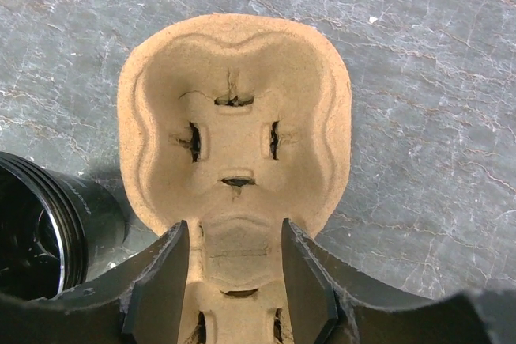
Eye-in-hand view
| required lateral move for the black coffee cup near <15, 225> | left |
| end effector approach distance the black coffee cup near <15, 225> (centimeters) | 3 |
